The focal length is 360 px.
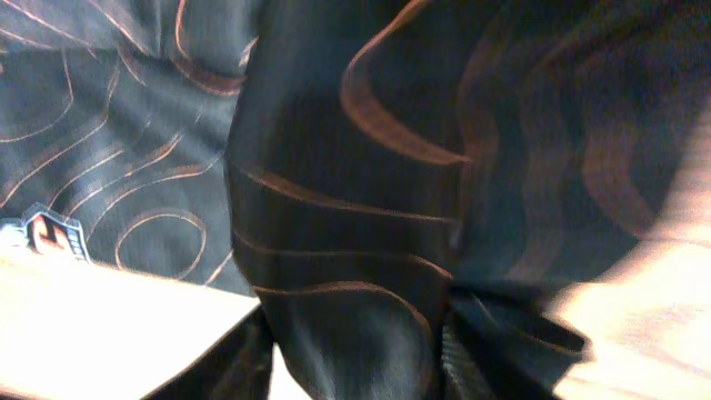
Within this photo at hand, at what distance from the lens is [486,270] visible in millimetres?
130

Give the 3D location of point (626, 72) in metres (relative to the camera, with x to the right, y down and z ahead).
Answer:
(0.074, -0.034, 0.097)

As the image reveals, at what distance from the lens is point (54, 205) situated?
0.153 metres

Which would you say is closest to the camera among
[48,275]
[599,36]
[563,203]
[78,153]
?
[599,36]

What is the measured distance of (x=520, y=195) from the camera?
4.64 inches

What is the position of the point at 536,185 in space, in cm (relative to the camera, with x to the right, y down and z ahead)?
(5.9, -0.4, 11.6)

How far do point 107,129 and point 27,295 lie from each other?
0.131 m

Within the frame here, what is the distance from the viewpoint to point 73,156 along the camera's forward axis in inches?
5.52

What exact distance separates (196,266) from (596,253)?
15.9cm

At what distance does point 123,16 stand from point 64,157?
0.067 m

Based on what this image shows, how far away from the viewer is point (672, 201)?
0.371ft

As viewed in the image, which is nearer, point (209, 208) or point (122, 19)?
point (122, 19)

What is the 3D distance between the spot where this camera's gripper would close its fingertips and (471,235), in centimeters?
5.5

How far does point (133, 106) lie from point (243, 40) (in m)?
0.051

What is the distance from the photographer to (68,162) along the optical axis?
14.2 centimetres

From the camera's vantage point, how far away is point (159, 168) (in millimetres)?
138

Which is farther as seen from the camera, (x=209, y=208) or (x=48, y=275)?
(x=48, y=275)

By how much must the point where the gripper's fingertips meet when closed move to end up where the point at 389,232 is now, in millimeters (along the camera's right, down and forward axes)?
(11, -25, 9)

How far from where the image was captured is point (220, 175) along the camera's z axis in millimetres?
136

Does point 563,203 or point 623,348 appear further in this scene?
point 623,348

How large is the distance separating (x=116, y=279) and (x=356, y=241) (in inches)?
5.58

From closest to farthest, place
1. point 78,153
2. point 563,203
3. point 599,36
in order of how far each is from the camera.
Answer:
point 599,36, point 563,203, point 78,153

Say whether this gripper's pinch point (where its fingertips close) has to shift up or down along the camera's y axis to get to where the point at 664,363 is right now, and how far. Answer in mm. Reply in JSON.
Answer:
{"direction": "down", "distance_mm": 34}

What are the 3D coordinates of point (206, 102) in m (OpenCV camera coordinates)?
(-0.050, -0.032, 0.122)

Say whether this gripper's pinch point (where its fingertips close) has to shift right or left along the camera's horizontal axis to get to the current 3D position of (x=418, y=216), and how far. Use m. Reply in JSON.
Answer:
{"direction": "right", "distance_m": 0.020}

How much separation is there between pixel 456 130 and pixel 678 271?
98 mm

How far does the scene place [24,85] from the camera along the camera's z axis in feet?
0.422
